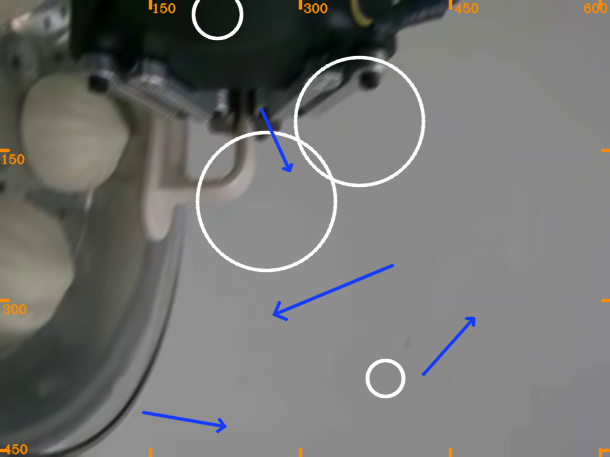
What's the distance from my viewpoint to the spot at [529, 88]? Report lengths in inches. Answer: 20.1
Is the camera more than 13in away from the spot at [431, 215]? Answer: yes
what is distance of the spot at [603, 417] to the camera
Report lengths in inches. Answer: 19.1
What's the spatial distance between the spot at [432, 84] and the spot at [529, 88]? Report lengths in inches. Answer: 4.5
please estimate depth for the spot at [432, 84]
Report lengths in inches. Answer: 19.9
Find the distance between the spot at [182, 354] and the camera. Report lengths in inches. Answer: 18.7
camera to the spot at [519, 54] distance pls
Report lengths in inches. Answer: 20.2
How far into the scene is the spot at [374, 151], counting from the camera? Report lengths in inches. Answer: 19.7
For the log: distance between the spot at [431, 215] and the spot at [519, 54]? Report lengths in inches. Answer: 8.9
